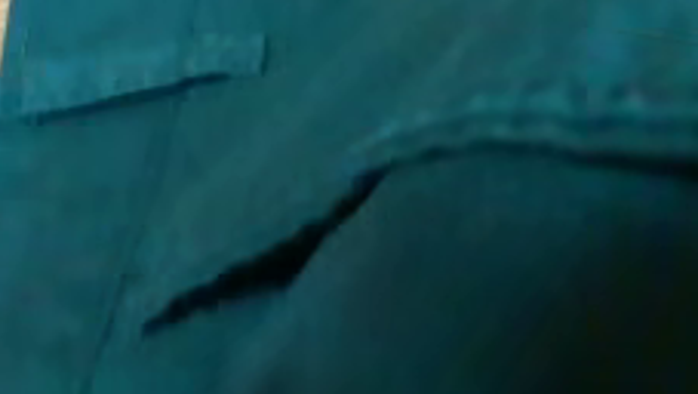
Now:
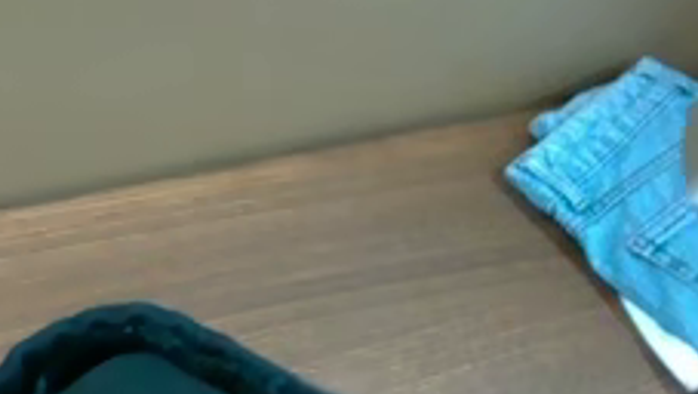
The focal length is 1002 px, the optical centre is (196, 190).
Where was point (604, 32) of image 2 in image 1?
out of view
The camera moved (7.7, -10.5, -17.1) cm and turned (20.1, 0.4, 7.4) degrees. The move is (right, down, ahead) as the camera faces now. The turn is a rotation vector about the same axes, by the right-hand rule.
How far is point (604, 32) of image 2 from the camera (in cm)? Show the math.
Match in image 1: out of view, so can't triangulate
Depth ≈ 68.9 cm
